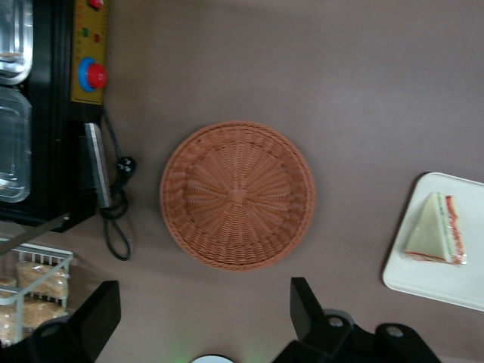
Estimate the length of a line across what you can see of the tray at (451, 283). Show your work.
True size ≈ 26.7 cm
Endpoints: (431, 298), (460, 178)
Apparent size = √((460 − 431)² + (298 − 178)²) = 123 px
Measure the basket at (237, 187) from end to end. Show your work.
True size ≈ 29.4 cm
Endpoints: (162, 211), (313, 180)
Apparent size = √((313 − 162)² + (211 − 180)²) = 154 px
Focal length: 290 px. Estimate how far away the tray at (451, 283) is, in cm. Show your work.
Distance from the camera = focal length × true size / apparent size = 290 × 26.7 / 123 = 63.0 cm
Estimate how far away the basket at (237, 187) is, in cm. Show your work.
Distance from the camera = focal length × true size / apparent size = 290 × 29.4 / 154 = 55.4 cm
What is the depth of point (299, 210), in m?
0.574
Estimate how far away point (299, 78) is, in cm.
56.0
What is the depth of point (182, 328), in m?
0.679
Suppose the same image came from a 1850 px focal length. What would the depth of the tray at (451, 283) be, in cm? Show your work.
Distance from the camera = focal length × true size / apparent size = 1850 × 26.7 / 123 = 401.6 cm
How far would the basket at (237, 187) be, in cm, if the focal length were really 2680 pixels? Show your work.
Distance from the camera = focal length × true size / apparent size = 2680 × 29.4 / 154 = 511.6 cm
